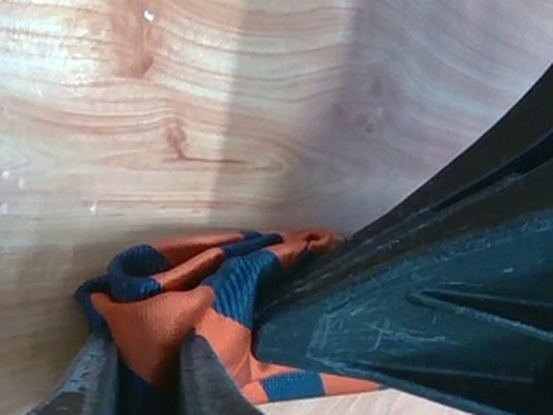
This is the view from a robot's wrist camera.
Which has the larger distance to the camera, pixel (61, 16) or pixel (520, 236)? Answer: Pixel (520, 236).
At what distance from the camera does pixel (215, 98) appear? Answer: ~16.8 cm.
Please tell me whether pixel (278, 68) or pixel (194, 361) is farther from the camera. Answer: Pixel (278, 68).
